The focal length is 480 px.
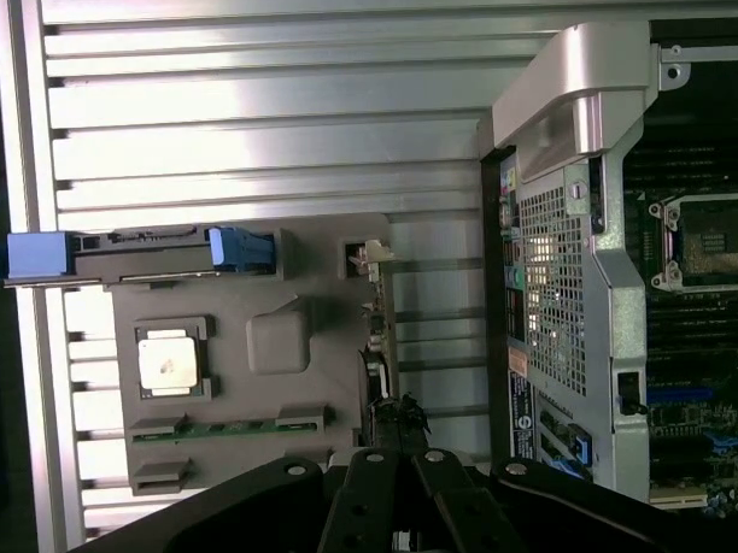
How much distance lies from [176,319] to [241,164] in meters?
0.130

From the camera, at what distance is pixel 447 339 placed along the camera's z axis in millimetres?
381

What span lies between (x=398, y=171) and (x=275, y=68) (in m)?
0.126

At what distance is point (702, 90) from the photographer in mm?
267

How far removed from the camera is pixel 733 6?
14.55 inches

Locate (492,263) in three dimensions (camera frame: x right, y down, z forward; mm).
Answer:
(94, -10, 361)

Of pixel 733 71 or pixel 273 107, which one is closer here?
pixel 733 71

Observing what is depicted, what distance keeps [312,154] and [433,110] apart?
0.101 meters

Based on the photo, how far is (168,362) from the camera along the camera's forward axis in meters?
0.356

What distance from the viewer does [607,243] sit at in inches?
8.88

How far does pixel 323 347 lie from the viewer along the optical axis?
0.375m

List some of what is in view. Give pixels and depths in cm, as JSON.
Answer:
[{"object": "gpu", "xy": [376, 365], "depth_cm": 30.4}]

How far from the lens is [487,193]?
360mm

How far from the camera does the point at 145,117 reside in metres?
0.373

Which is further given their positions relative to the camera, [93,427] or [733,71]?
[93,427]

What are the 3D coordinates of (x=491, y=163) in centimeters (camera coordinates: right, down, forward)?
(9.3, -8.6, 35.8)

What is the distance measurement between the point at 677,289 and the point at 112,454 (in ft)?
1.526
